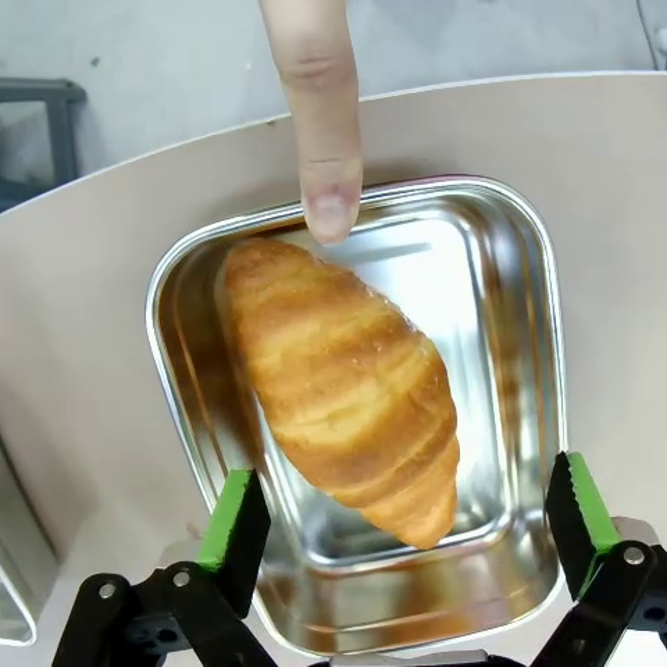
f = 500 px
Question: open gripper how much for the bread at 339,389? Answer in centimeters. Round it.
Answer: 6 centimeters

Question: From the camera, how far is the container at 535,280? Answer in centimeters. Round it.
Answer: 16 centimeters

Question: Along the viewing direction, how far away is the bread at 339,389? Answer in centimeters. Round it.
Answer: 17 centimeters

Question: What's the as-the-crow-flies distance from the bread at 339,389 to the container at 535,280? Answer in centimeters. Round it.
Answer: 7 centimeters

